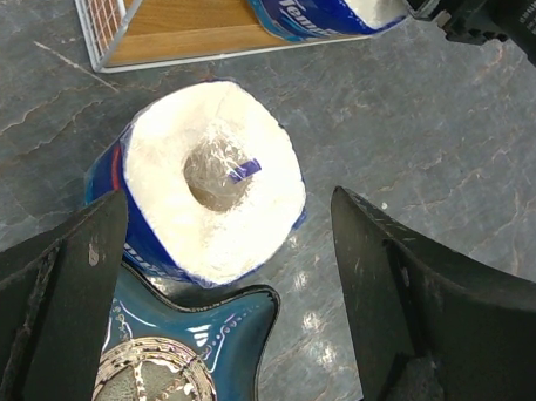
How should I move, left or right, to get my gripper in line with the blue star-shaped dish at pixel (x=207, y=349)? Left
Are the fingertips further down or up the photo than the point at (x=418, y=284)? Up
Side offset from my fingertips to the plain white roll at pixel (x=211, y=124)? Left: 1.0 cm
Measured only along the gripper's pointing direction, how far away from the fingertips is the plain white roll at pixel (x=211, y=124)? 8.6 cm
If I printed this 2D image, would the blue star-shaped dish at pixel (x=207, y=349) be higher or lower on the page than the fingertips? Lower
